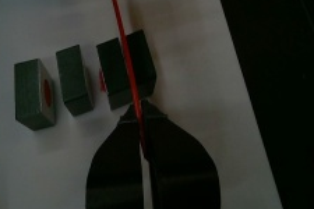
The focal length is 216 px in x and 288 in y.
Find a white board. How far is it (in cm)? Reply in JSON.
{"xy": [41, 13], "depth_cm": 22.8}
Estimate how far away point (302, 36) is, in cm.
23.1
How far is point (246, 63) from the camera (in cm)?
22.1
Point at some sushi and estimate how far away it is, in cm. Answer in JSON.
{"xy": [80, 80], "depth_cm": 17.2}
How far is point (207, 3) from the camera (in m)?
0.237
